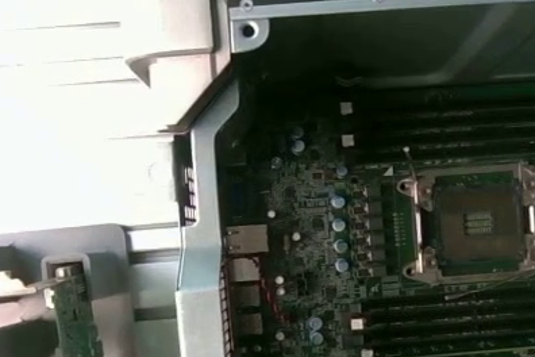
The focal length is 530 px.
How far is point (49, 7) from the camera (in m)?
0.36
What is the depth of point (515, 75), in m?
0.34
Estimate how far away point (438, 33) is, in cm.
24.9
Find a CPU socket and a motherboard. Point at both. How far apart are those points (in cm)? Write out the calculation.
CPU socket: pixel (474, 215), depth ≈ 34.9 cm
Motherboard: pixel (457, 258), depth ≈ 34.9 cm
Offset in the image plane ≈ 3.1 cm
Depth offset = 34.9 - 34.9 = 0.0 cm
Total distance = √(offset in the image plane² + depth offset²) = √(3.1² + 0.0²) = 3.1 cm
